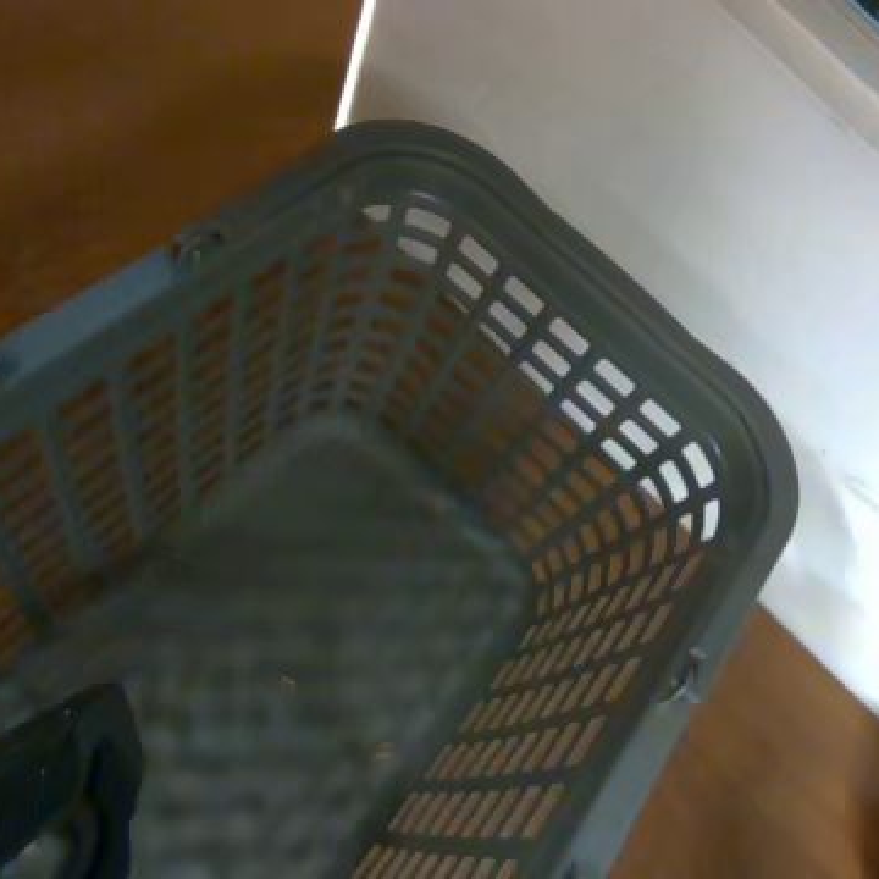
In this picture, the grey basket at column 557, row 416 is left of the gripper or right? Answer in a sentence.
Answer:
With respect to the fingers, the grey basket at column 557, row 416 is located on the right.
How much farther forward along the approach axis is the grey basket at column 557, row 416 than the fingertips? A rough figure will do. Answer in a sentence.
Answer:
Measured along the approach axis, the fingertips are short of the grey basket at column 557, row 416 by 38 cm.
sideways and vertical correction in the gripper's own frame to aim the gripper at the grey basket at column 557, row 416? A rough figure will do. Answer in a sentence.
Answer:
The alignment correction needed for the grey basket at column 557, row 416 in the tool frame is 1 cm to the right and 13 cm down.
